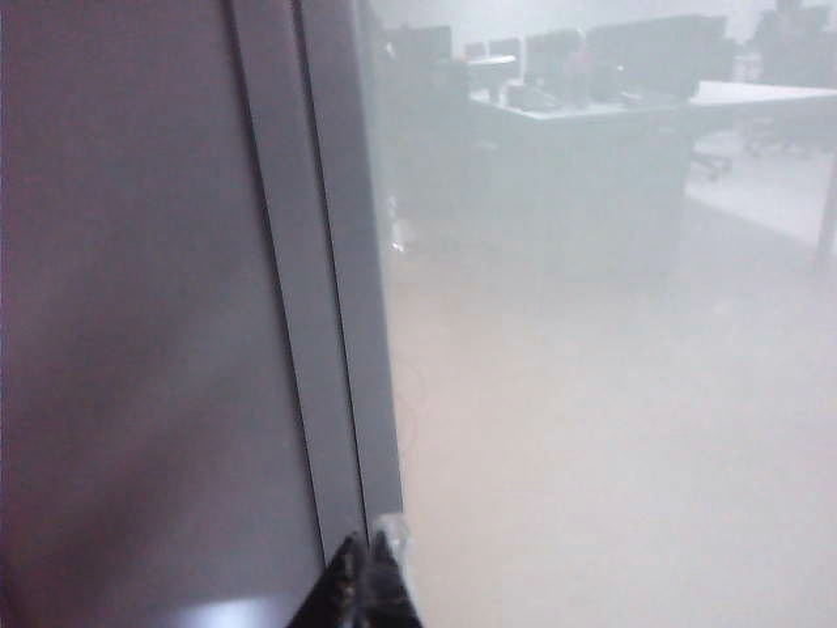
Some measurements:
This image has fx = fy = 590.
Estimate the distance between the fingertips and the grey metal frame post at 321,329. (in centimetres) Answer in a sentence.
The distance separating the grey metal frame post at 321,329 from the fingertips is 24.3 centimetres.
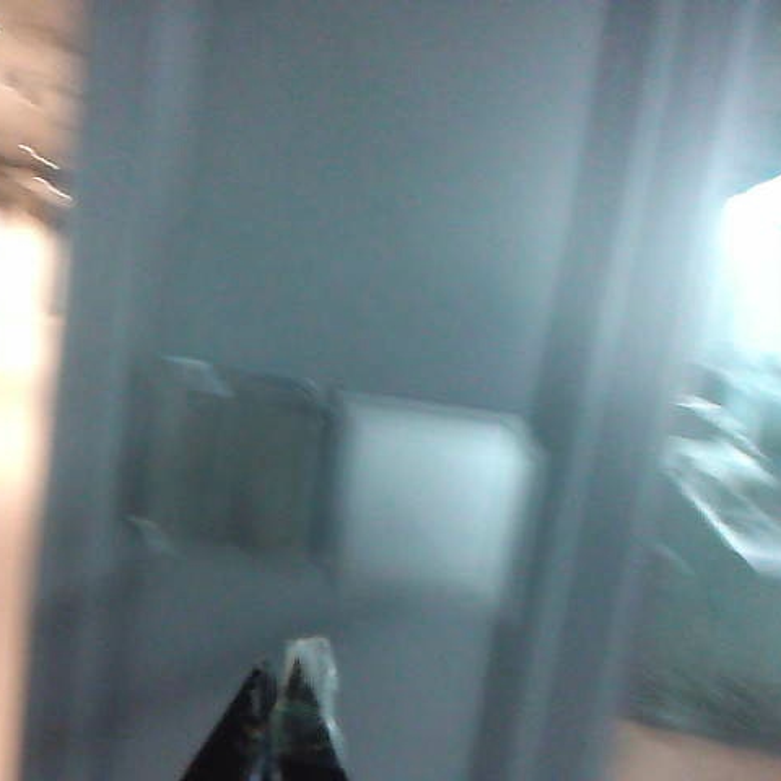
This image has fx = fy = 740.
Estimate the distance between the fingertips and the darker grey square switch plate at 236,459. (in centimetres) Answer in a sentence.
The distance separating the darker grey square switch plate at 236,459 from the fingertips is 28.3 centimetres.
